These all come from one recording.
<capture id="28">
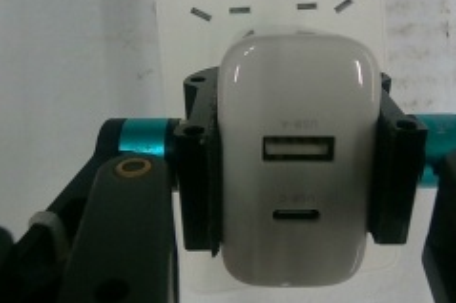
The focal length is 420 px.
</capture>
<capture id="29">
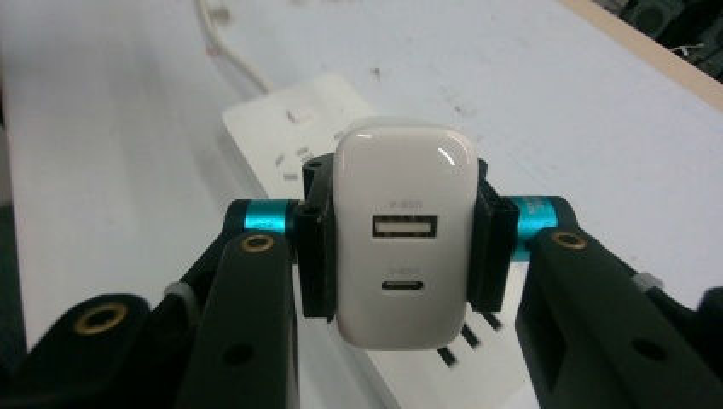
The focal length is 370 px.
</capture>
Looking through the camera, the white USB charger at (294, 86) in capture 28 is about 8.8 centimeters away.
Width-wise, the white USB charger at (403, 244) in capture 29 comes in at 3.3 centimeters.
